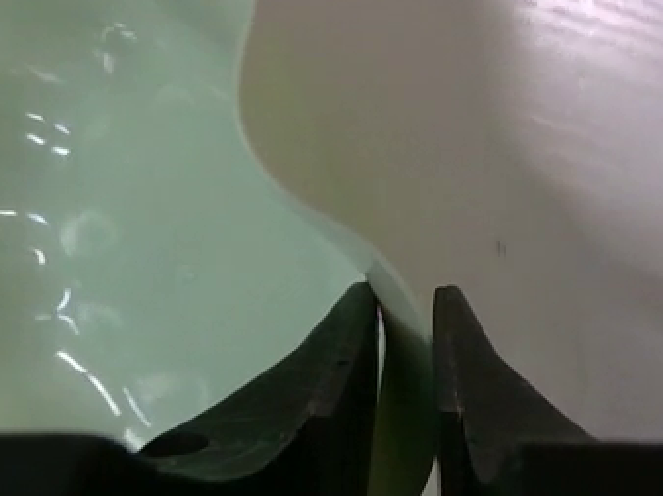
Depth estimate for point (291, 410), please.
A: 8.8 cm B: 12.9 cm
A
Compare the depth of point (591, 383) and point (4, 342). Which is farther?
A: point (591, 383) B: point (4, 342)
B
What is the depth value of point (118, 138)?
A: 113.0 cm B: 37.6 cm C: 65.2 cm D: 21.7 cm
D
Is the camera more than 8 cm away from point (481, 316)?
A: No B: Yes
B
How far does the camera sit from point (32, 20)?
A: 12.3 cm B: 20.8 cm C: 35.2 cm
B
